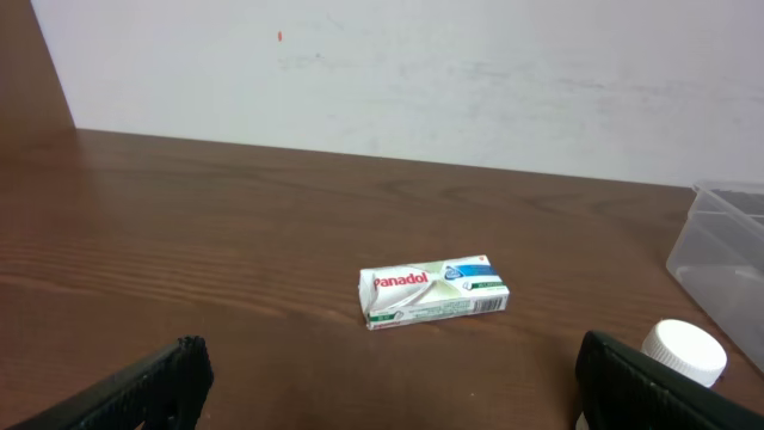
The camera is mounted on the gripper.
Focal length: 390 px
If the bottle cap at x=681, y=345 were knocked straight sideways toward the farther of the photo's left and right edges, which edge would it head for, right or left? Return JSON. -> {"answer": "left"}
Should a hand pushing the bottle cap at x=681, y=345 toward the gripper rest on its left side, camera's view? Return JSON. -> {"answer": "no"}
